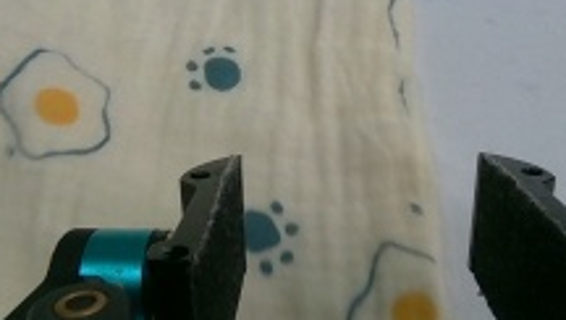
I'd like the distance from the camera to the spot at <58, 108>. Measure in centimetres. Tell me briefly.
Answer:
The estimated depth of the spot at <58, 108> from the camera is 14.9 centimetres.
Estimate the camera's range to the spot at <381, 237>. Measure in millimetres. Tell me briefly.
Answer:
The depth of the spot at <381, 237> is 134 millimetres.
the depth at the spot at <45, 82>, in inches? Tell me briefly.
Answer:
In this image, the depth of the spot at <45, 82> is roughly 5.8 inches.
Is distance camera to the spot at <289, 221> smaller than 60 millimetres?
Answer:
no
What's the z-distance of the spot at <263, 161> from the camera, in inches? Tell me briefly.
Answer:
Looking through the camera, the spot at <263, 161> is about 5.6 inches away.
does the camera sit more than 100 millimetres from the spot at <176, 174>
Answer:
yes
